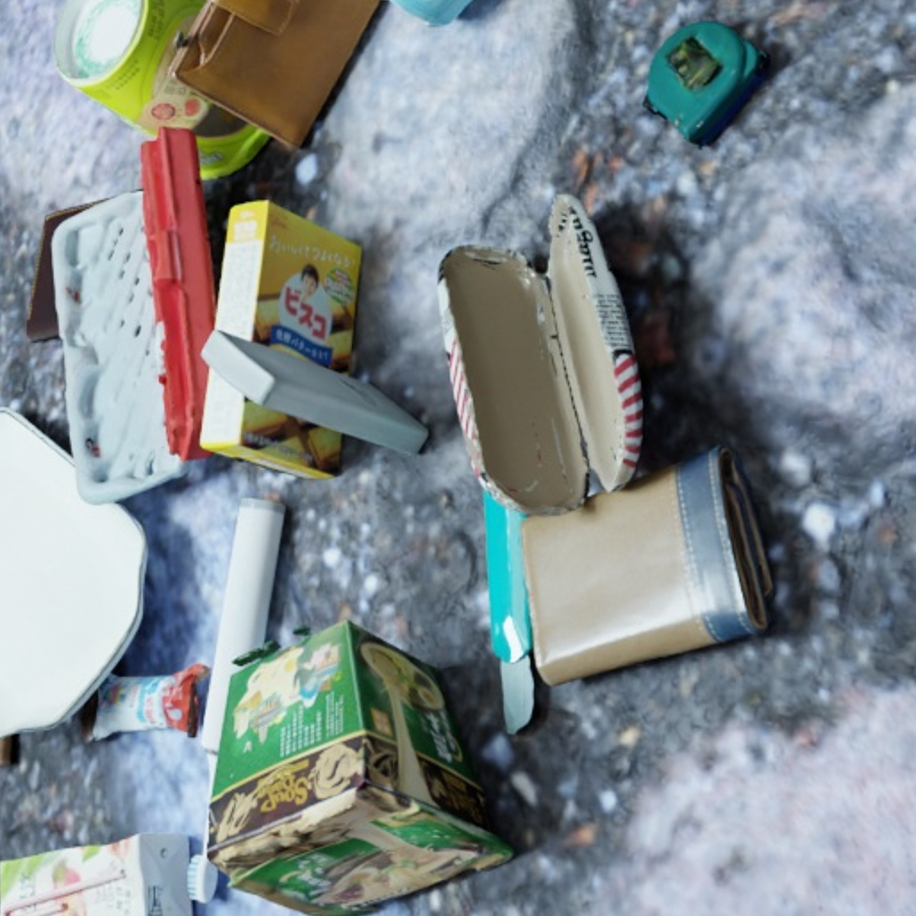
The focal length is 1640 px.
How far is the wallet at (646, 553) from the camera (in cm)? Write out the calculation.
Edges: (528, 598), (761, 539)
Physical size ~ 11.3 cm
Size in the image = sqrt((761 - 528)**2 + (598 - 539)**2) = 240 px
Distance from the camera = focal length * physical size / size in the image = 1640 * 11.3 / 240 = 77.2 cm
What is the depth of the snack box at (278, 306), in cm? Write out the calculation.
Edges: (296, 215), (268, 469)
Physical size ~ 14.3 cm
Size in the image = sqrt((296 - 268)**2 + (469 - 215)**2) = 256 px
Distance from the camera = focal length * physical size / size in the image = 1640 * 14.3 / 256 = 91.6 cm
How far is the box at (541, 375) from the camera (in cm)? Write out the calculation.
Edges: (555, 198), (626, 485)
Physical size ~ 14.4 cm
Size in the image = sqrt((626 - 555)**2 + (485 - 198)**2) = 296 px
Distance from the camera = focal length * physical size / size in the image = 1640 * 14.4 / 296 = 79.8 cm
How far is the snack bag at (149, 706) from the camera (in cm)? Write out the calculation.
Edges: (93, 704), (204, 700)
Physical size ~ 6.5 cm
Size in the image = sqrt((204 - 93)**2 + (704 - 700)**2) = 111 px
Distance from the camera = focal length * physical size / size in the image = 1640 * 6.5 / 111 = 96.0 cm
